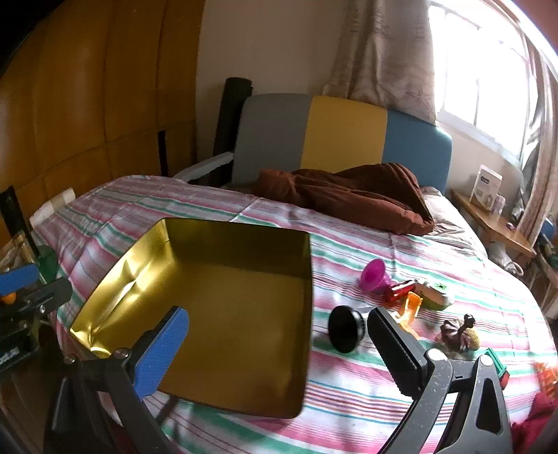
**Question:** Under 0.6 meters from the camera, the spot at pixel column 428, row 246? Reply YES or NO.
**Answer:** YES

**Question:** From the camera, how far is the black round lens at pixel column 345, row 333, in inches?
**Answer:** 9.3

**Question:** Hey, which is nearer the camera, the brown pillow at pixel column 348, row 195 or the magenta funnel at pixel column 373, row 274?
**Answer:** magenta funnel

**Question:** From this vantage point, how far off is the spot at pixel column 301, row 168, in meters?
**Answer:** 0.997

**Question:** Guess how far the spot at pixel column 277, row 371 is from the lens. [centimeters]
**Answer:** 21.2

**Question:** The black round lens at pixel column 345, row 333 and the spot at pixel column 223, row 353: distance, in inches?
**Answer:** 5.9

